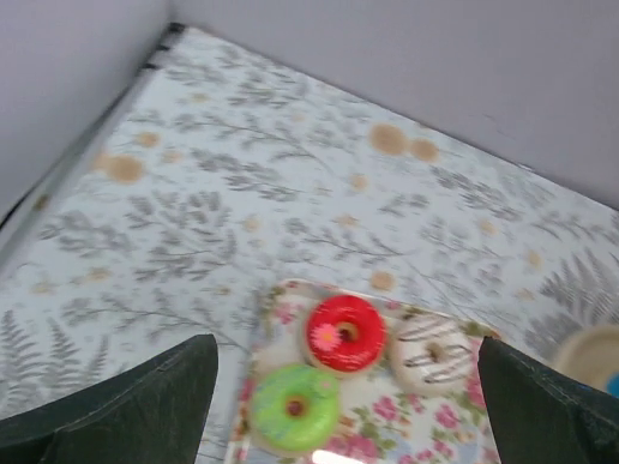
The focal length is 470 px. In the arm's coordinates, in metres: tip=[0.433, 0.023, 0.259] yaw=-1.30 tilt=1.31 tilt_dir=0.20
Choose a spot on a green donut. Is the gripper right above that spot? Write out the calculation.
Green donut: at (294, 404)
Where the gripper would land: (277, 434)
Offset right in the image: about 0.010 m
Offset up in the image: about 0.021 m
Image right, in the arm's axes = (cos(yaw), sin(yaw)) = (cos(-1.30), sin(-1.30)) = (0.267, -0.964)
Image up, in the arm's axes = (-sin(yaw), cos(yaw)) = (0.964, 0.267)
Move = offset right * image right + offset up * image up = 0.010 * (0.267, -0.964) + 0.021 * (0.964, 0.267) = (0.023, -0.004) m
Goal = tip + move = (0.433, 0.023) + (0.023, -0.004) = (0.456, 0.019) m
Distance to move = sqrt(0.023^2 + (-0.004)^2) = 0.023 m
Lined up (within 0.02 m)? 0.023 >= 0.02, so no
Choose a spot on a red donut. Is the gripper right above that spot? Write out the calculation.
Red donut: at (344, 335)
Where the gripper would land: (277, 434)
Offset right in the image: about 0.048 m
Offset up in the image: about 0.078 m
Image right, in the arm's axes = (cos(yaw), sin(yaw)) = (cos(-1.30), sin(-1.30)) = (0.267, -0.964)
Image up, in the arm's axes = (-sin(yaw), cos(yaw)) = (0.964, 0.267)
Move = offset right * image right + offset up * image up = 0.048 * (0.267, -0.964) + 0.078 * (0.964, 0.267) = (0.088, -0.025) m
Goal = tip + move = (0.433, 0.023) + (0.088, -0.025) = (0.521, -0.002) m
Distance to move = sqrt(0.088^2 + (-0.025)^2) = 0.091 m
Lined up (within 0.02 m)? 0.091 >= 0.02, so no
